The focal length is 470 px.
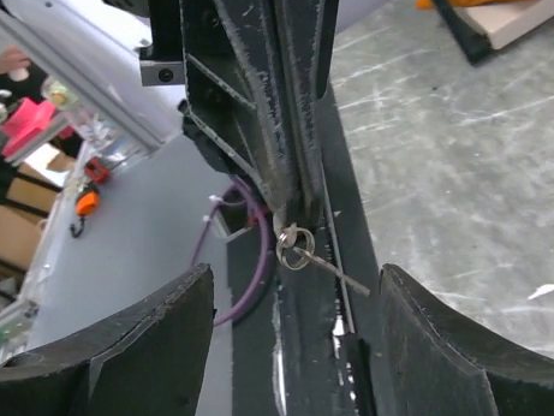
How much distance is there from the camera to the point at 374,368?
36.2cm

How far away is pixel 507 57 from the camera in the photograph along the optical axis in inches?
18.21

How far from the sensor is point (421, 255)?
15.38 inches

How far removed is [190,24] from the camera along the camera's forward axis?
17.1 centimetres

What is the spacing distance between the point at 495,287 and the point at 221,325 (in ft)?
0.882

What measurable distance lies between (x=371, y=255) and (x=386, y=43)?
0.322 m

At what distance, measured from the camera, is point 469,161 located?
1.367ft

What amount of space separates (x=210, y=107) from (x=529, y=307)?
259mm

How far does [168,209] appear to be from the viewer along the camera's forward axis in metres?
0.688

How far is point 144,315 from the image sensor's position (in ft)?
0.333

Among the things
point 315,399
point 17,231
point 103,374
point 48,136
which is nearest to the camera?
point 103,374

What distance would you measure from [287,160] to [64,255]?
30.23 inches

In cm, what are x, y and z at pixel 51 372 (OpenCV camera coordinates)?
(-3.1, 2.3, 6.7)

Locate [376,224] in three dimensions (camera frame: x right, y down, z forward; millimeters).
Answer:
(95, 15, 442)

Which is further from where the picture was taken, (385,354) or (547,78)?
(547,78)

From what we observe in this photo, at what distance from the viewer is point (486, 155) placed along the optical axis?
1.340 ft

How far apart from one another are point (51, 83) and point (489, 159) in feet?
2.377

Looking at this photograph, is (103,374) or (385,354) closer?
(103,374)

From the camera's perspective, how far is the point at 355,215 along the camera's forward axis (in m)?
0.469

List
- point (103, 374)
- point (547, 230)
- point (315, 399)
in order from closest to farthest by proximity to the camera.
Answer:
point (103, 374) → point (547, 230) → point (315, 399)

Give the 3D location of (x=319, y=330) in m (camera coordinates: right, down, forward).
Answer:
(0.037, 0.107, 0.409)

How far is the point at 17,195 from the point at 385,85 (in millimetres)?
1648

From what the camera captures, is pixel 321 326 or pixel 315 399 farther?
pixel 321 326
